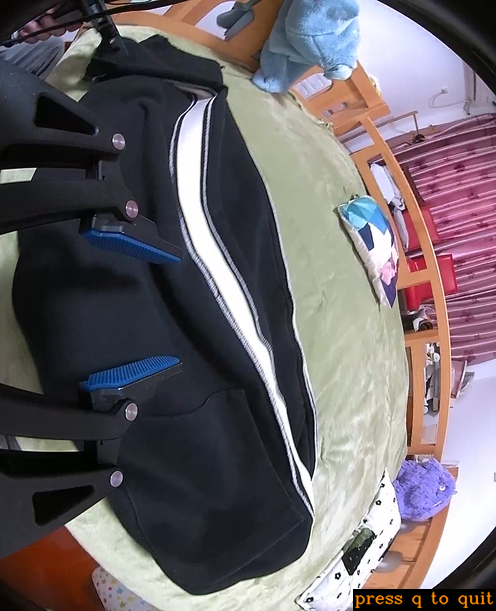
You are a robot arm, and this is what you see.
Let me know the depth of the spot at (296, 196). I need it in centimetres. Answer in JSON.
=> {"answer_cm": 44.1}
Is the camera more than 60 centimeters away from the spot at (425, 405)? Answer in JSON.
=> {"answer": true}
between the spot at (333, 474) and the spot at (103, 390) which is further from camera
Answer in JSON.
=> {"answer": "spot at (333, 474)"}
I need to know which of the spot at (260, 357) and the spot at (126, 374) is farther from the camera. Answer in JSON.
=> {"answer": "spot at (260, 357)"}
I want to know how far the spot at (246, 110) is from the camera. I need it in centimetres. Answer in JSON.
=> {"answer_cm": 40.7}
